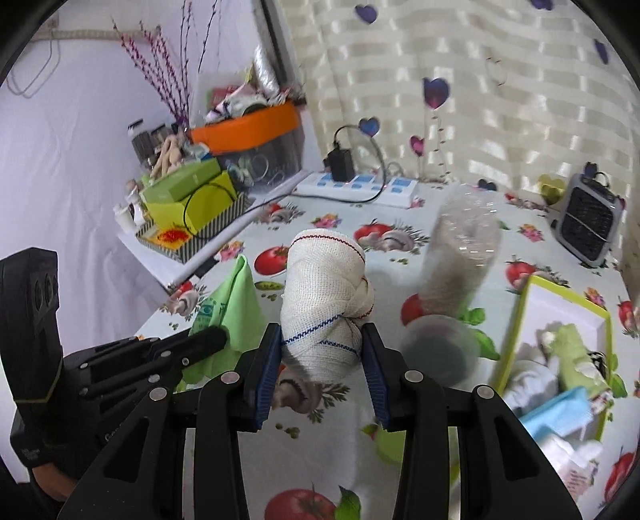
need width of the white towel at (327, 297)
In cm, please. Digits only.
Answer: 4.6
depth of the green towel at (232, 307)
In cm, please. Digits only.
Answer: 16.6
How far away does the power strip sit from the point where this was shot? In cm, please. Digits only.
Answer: 42.0
